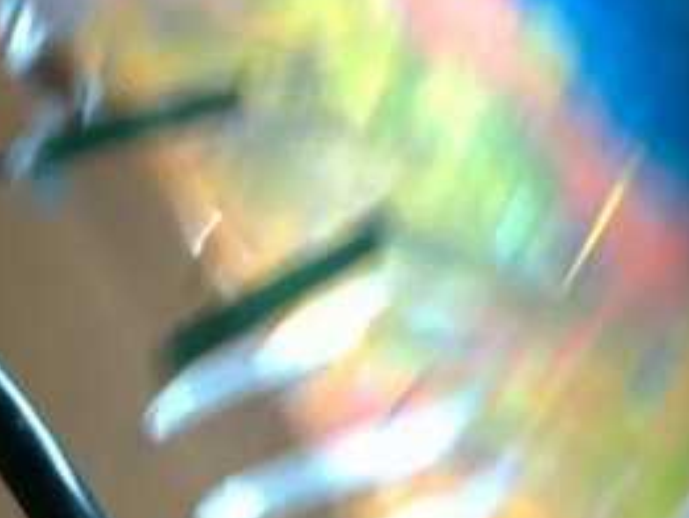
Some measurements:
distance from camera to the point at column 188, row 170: 1.06 metres
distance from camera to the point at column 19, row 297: 0.98 metres
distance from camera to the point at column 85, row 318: 0.99 metres
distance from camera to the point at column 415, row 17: 1.18 metres
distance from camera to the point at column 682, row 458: 1.13 metres
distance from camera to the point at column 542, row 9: 1.23 metres
